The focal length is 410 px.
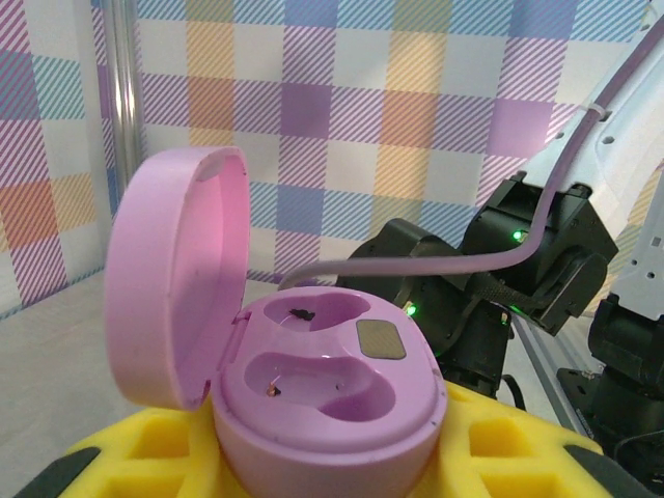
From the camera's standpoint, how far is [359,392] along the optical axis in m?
0.068

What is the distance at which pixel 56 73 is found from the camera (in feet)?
2.017

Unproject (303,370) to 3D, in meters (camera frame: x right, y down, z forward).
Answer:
(-0.004, 0.021, 0.072)

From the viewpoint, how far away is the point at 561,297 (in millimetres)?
232

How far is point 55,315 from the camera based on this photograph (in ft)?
1.850

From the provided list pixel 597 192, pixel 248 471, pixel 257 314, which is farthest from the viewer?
pixel 597 192

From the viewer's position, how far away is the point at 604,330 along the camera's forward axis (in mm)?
394

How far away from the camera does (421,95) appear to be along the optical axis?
66.2 cm

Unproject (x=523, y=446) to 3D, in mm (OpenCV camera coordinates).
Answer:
(31, 31, 63)

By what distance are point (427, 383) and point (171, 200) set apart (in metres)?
0.048

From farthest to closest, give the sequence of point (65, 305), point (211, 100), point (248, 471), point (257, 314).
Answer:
point (211, 100)
point (65, 305)
point (257, 314)
point (248, 471)

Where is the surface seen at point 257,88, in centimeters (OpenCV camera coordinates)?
(-11.9, -28.2, 70.8)

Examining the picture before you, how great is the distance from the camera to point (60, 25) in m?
0.610

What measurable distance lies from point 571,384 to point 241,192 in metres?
0.539

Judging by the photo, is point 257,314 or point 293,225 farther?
point 293,225

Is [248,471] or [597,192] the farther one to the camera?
[597,192]

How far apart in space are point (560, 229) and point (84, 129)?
28.81 inches

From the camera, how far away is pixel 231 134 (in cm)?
74.2

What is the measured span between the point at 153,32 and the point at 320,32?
300 millimetres

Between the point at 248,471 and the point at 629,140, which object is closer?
the point at 248,471

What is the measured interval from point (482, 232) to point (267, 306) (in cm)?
22.0

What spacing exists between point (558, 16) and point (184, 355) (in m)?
0.736

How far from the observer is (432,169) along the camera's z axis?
2.276 feet
